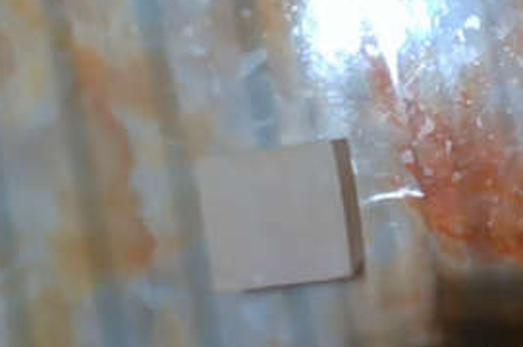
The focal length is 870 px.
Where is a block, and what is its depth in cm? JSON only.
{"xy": [278, 203], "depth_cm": 35.7}
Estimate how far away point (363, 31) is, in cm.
41.2
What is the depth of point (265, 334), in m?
0.421
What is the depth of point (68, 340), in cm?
42.6
